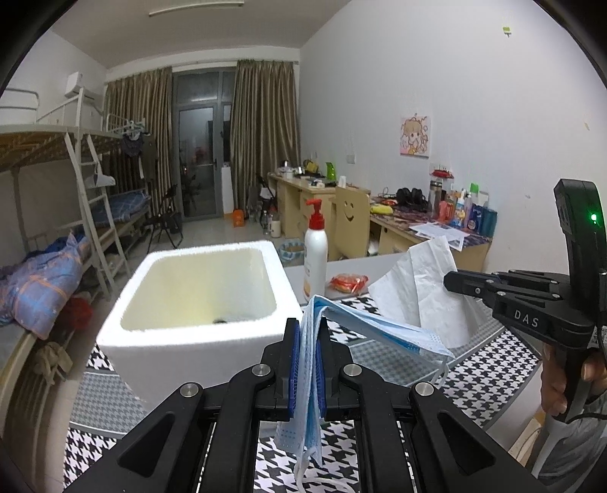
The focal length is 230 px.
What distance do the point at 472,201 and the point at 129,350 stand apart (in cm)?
145.2

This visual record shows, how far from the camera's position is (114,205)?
7.641 ft

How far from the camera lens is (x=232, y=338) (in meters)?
0.15

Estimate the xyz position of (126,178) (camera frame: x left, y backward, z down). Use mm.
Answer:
(2843, -2724, -1364)

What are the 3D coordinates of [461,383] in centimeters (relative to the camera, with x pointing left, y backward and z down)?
(-23.8, -26.3, 18.1)

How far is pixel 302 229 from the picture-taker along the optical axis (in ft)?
7.54

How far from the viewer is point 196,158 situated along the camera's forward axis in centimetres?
324.3

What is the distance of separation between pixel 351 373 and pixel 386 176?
1.99 metres

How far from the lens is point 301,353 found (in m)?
0.10

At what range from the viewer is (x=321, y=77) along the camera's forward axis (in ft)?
7.85

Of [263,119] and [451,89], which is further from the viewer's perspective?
[263,119]

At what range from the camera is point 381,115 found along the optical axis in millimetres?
1629

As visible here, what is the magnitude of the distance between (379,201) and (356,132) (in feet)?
3.57

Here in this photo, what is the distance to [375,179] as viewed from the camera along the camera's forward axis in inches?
75.99

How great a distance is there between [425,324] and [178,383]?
0.749 ft

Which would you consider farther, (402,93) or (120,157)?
(120,157)

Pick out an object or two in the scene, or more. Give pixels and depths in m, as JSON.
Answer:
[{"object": "white foam box", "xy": [197, 300], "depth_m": 0.300}, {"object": "blue face mask", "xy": [379, 330], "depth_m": 0.118}]

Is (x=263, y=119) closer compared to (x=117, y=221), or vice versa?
(x=117, y=221)
